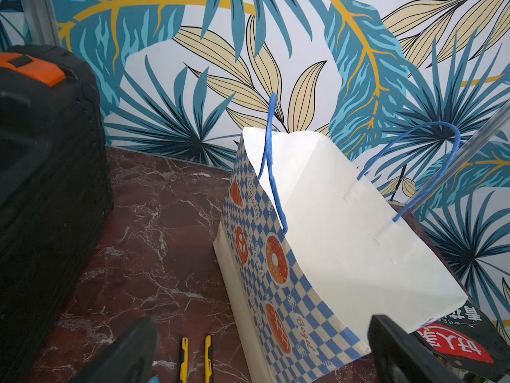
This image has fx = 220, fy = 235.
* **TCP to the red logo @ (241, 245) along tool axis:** 7.6 in
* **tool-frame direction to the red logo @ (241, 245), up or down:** down
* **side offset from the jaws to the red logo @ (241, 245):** 1.2 in left
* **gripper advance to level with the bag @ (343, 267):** 8.5 in
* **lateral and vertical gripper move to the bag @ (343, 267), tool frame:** 5.3 in right, 6.8 in down
